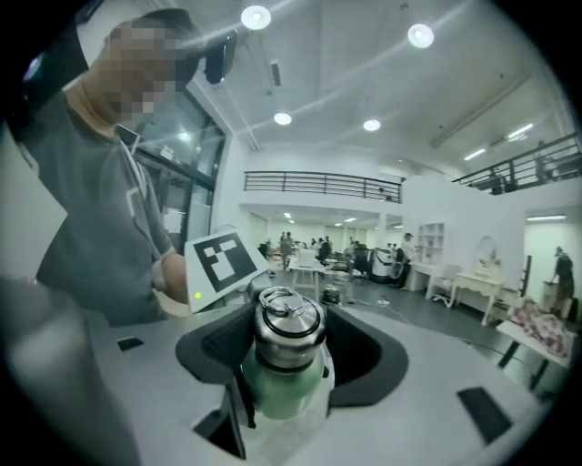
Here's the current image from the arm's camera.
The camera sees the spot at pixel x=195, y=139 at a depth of 3.04 m.
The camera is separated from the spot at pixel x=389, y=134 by 4.19 m.
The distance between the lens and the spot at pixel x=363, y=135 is 4.44 m.
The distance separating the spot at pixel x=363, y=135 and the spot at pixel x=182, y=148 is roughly 6.35 m.
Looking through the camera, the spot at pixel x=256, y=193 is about 5.16 m away.
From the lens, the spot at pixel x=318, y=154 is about 5.07 m away.
